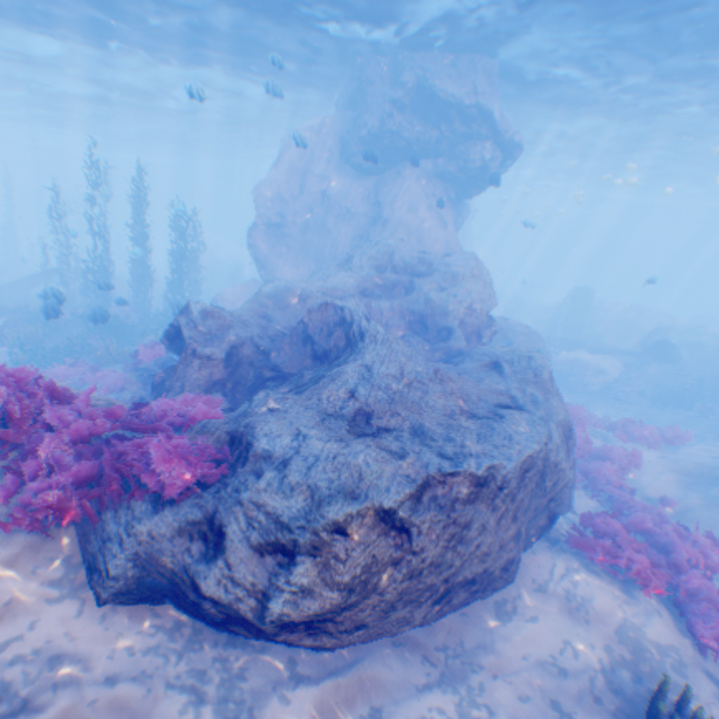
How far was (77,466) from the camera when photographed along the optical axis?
20.6 feet

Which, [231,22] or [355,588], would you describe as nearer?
[355,588]

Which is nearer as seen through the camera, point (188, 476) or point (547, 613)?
point (188, 476)

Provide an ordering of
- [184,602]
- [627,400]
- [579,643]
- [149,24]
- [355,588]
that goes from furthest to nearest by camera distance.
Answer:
[627,400] > [149,24] > [579,643] > [184,602] > [355,588]

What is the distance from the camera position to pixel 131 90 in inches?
1282

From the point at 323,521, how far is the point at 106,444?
9.81 ft

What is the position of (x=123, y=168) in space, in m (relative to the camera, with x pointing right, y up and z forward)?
(-33.32, 26.44, 78.02)

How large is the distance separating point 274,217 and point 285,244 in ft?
3.96

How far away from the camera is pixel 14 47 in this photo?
26.3 meters

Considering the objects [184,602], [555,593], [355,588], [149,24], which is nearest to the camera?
[355,588]

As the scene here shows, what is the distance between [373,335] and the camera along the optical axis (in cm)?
921

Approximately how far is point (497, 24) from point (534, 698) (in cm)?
2005

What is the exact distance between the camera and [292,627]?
5.62 m

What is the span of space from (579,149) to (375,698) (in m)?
39.8

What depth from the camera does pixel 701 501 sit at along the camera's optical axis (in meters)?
13.5

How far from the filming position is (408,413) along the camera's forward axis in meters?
7.69

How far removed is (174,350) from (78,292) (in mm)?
25054

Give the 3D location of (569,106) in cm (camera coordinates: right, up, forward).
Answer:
(1047, 1240, 2802)

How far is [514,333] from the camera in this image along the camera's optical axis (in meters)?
20.8

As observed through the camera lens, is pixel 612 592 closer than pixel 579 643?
No

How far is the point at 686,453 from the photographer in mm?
16660

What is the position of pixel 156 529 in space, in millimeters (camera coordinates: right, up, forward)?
(-2351, -1989, 5953)

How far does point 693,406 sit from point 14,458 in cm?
2755
